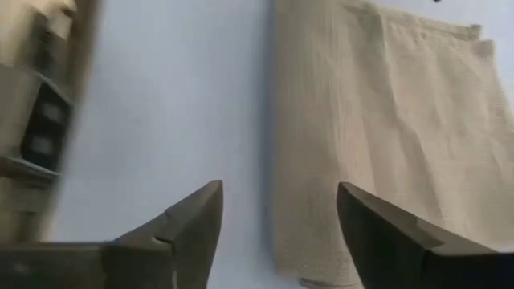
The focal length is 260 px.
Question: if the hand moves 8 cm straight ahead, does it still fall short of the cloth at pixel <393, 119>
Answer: Yes

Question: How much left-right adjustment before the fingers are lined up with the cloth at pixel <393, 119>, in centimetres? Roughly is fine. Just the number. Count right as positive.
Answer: 11

